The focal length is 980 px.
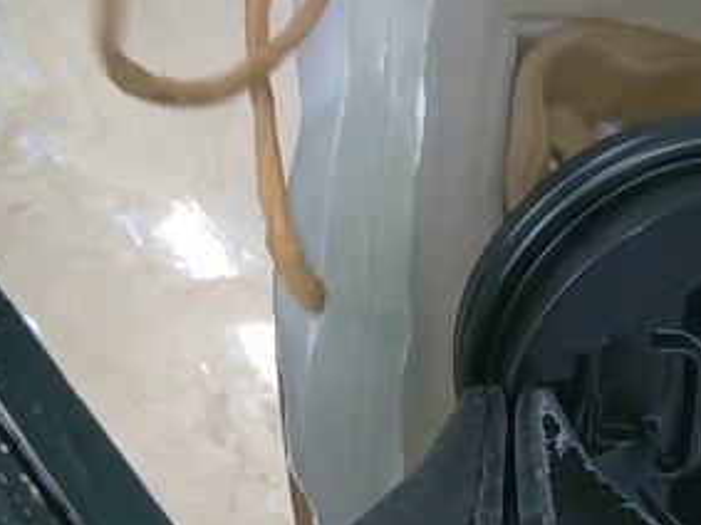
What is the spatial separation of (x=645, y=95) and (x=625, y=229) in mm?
248

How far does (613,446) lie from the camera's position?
14.5 centimetres

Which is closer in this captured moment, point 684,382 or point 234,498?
point 684,382

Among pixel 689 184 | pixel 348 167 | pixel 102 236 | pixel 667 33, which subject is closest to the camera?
pixel 689 184

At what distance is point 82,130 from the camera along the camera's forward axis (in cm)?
50.7

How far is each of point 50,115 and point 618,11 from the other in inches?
11.69

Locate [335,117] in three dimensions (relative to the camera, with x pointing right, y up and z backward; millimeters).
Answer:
(-2, 29, -199)

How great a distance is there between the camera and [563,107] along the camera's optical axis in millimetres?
377

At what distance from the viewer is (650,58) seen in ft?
1.167

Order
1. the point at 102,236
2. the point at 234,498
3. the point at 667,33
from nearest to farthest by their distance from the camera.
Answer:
1. the point at 667,33
2. the point at 234,498
3. the point at 102,236

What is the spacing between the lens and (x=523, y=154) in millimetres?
370

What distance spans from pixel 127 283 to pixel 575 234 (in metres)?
0.370

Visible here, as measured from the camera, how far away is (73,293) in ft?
1.621

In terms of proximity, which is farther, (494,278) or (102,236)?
(102,236)

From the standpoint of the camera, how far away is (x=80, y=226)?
49.9 centimetres

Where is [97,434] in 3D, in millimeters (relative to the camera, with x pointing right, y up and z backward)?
(-116, -81, -479)

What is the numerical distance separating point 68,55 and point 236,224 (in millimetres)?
126

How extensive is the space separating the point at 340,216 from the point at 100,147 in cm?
33.1

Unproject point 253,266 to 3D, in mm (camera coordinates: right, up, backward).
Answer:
(-43, -2, -470)

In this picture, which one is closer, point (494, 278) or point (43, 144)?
point (494, 278)

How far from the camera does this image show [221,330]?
47.0cm

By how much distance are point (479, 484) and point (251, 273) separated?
374 mm

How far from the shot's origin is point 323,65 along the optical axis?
0.657 feet
